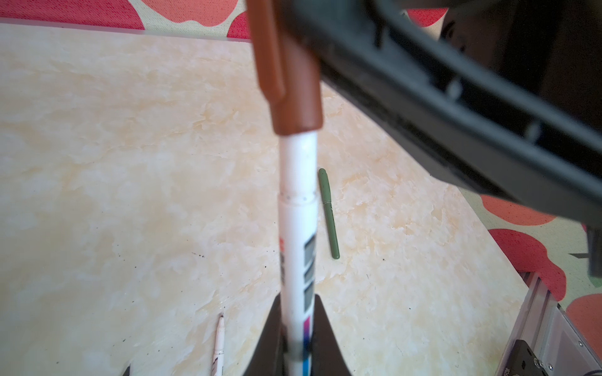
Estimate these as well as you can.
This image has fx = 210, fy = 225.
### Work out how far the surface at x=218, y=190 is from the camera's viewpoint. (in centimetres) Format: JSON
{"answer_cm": 28.7}

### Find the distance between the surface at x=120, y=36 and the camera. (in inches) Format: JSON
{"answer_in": 13.1}

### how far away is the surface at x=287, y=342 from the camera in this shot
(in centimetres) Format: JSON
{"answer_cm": 6.9}

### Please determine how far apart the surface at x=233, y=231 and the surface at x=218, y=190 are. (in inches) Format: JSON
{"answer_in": 2.2}

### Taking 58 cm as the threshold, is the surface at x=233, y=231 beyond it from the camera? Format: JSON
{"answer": false}

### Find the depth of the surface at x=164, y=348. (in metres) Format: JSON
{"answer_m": 0.200}

